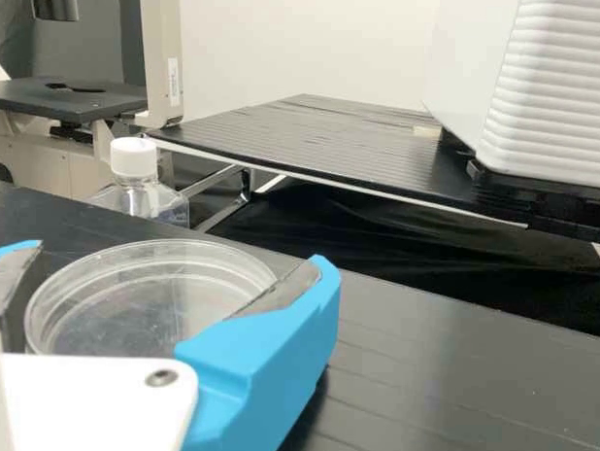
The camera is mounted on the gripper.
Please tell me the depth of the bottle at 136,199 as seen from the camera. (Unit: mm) 398 millimeters.
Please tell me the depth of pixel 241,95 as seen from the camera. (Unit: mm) 1171 millimeters.
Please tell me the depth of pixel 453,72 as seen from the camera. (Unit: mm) 475 millimeters.
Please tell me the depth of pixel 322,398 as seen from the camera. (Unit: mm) 162 millimeters.
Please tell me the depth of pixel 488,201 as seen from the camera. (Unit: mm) 396 millimeters.
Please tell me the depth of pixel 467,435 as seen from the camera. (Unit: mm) 154 millimeters.
